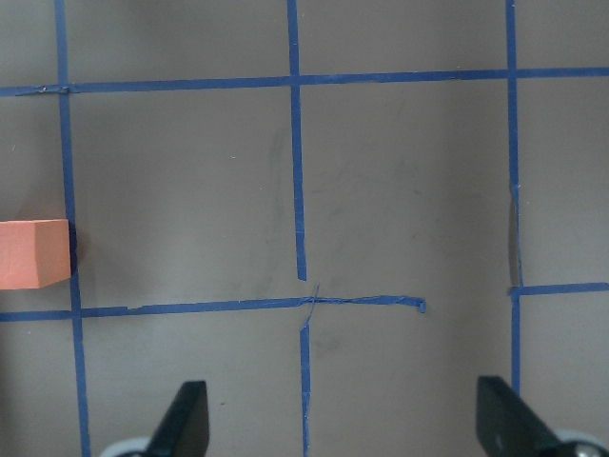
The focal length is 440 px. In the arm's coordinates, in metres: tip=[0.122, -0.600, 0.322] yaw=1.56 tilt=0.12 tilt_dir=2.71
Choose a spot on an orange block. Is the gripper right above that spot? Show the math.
Orange block: at (34, 247)
Going straight down, the gripper lands at: (306, 285)
Offset right in the image ≈ -0.255 m
Offset up in the image ≈ 0.049 m
Image right, in the arm's axes = (cos(yaw), sin(yaw)) = (cos(1.56), sin(1.56)) = (0.011, 1.000)
Image up, in the arm's axes = (-sin(yaw), cos(yaw)) = (-1.000, 0.011)
Move = offset right * image right + offset up * image up = -0.255 * (0.011, 1.000) + 0.049 * (-1.000, 0.011) = (-0.052, -0.254) m
Target = tip + move = (0.122, -0.600) + (-0.052, -0.254) = (0.070, -0.854) m
Distance to move = sqrt((-0.052)^2 + (-0.254)^2) = 0.259 m
Lined up (within 0.02 m)? 0.259 >= 0.02, so no
